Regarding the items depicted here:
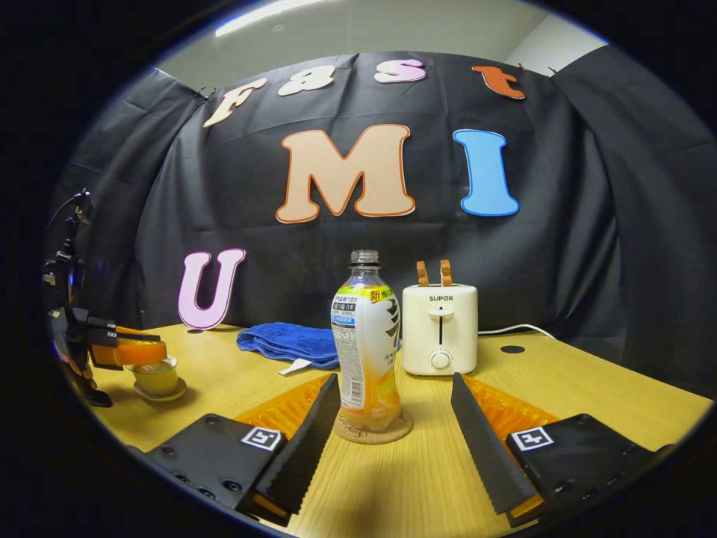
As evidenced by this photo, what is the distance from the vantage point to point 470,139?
45.3 centimetres

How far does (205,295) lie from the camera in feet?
2.145

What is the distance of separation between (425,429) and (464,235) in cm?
43.8

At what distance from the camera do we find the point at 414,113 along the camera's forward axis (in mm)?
478

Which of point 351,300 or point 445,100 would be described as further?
point 445,100

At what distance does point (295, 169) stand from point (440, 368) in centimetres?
55.7

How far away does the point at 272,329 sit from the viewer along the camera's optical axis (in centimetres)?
50.9

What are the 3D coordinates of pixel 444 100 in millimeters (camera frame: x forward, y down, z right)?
(461, -514, 199)

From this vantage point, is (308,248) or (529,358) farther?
(308,248)

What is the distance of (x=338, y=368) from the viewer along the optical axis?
366mm

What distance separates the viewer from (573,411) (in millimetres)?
135

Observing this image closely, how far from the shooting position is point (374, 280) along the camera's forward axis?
0.614 ft

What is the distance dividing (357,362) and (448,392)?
0.166 m

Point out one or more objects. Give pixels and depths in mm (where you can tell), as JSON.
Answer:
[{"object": "wooden table", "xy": [594, 395]}, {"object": "water bottle", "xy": [364, 344]}, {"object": "blue towel", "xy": [284, 344], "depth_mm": 423}, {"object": "teacup", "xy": [155, 376]}]

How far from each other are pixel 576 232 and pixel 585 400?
0.459 m

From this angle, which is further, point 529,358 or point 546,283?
point 546,283

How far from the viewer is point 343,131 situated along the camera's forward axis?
51.3 cm

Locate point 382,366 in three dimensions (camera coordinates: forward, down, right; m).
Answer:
(0.182, 0.091, 0.017)
